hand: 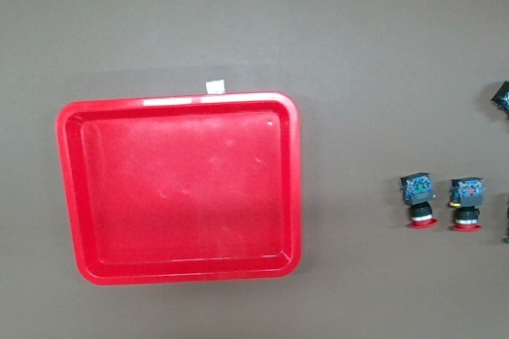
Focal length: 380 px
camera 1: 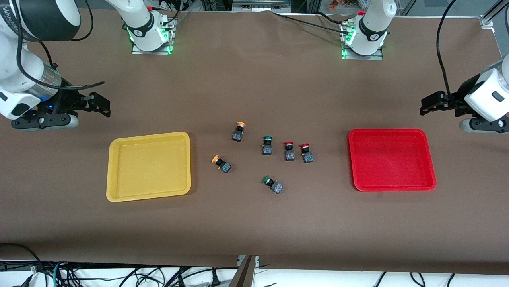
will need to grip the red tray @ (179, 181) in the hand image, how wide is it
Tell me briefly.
13.0 inches or so.

